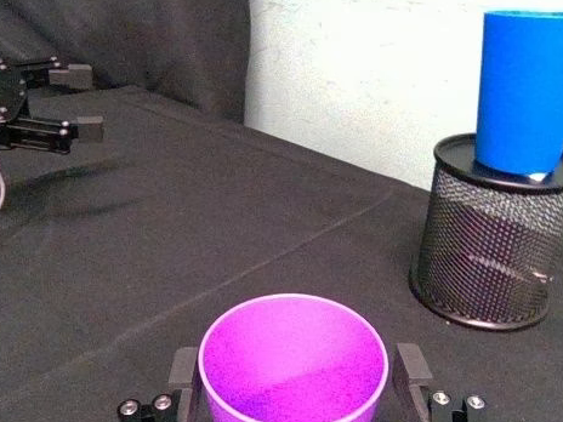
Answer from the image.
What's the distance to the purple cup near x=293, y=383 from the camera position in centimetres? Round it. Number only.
18
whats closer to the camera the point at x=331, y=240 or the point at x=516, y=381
point at x=516, y=381
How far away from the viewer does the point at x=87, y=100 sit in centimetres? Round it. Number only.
77
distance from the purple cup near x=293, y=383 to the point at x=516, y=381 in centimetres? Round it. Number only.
15
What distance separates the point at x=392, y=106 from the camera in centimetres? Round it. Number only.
80
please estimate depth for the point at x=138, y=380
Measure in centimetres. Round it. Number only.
25
